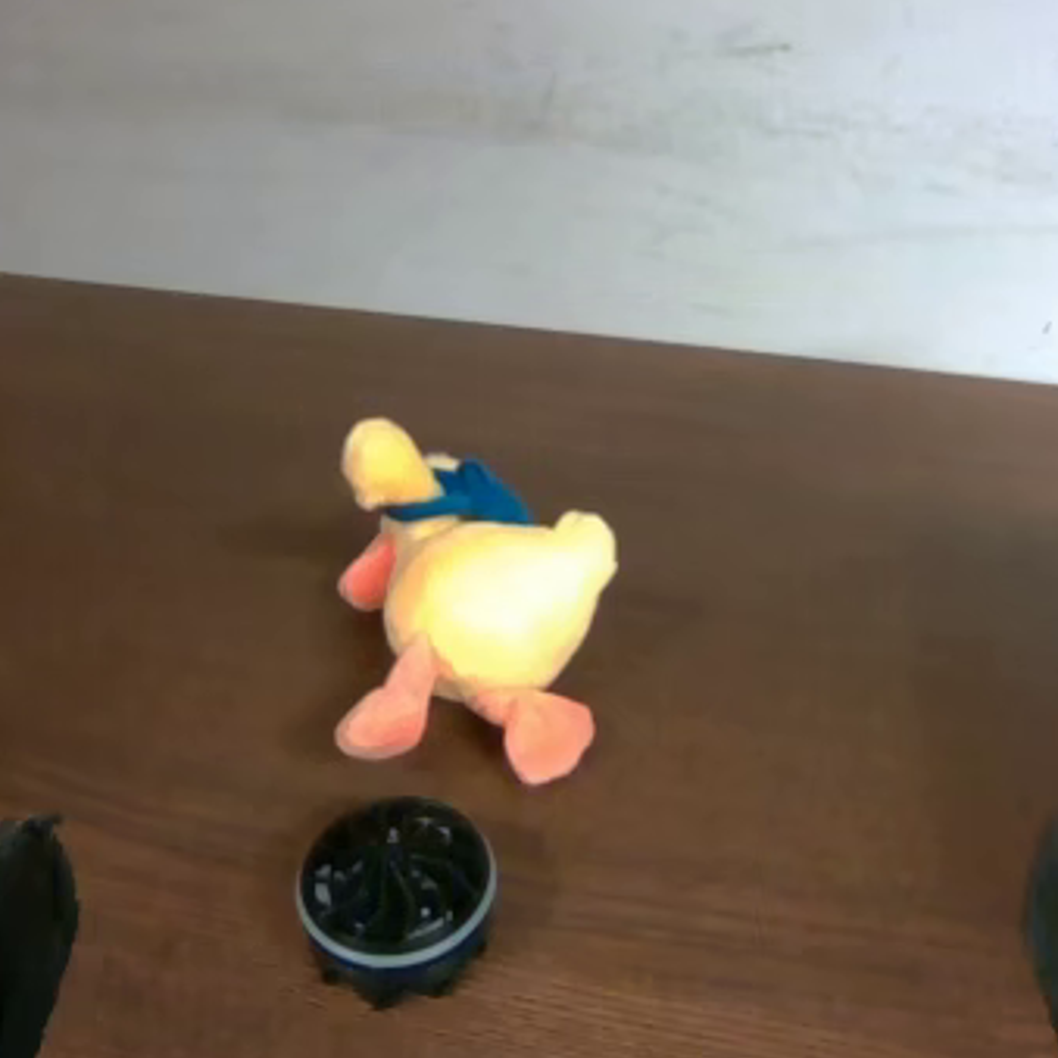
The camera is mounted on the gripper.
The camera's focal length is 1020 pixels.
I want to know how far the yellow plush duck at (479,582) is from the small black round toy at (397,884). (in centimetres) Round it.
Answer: 10cm
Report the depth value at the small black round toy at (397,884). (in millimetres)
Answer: 259mm
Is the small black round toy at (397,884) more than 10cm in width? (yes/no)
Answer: no
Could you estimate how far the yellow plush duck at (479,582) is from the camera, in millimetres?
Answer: 323mm
